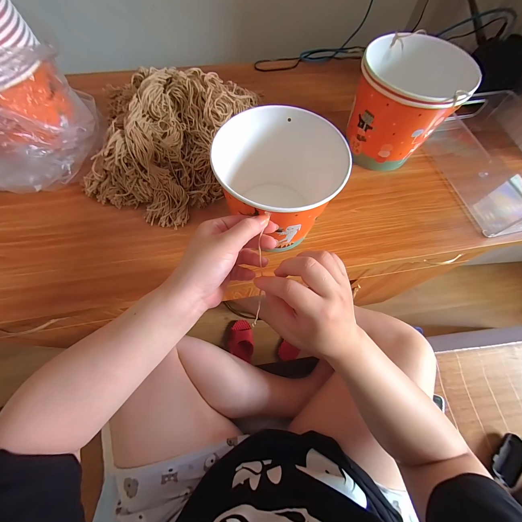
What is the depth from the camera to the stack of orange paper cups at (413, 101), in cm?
39.9
